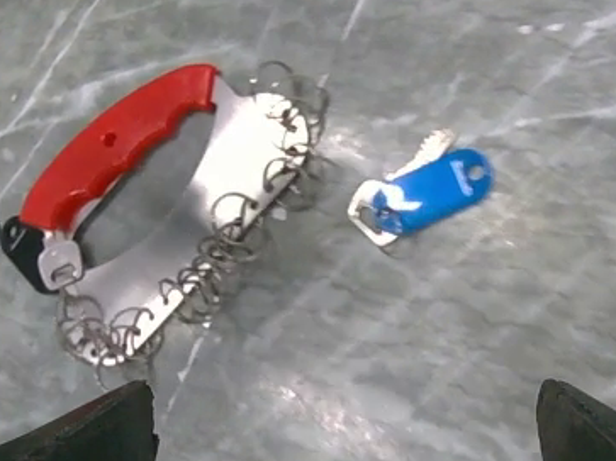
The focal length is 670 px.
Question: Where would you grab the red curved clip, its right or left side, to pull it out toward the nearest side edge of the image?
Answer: left

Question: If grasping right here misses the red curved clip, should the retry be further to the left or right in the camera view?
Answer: left

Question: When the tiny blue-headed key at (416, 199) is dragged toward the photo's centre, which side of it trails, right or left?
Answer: right

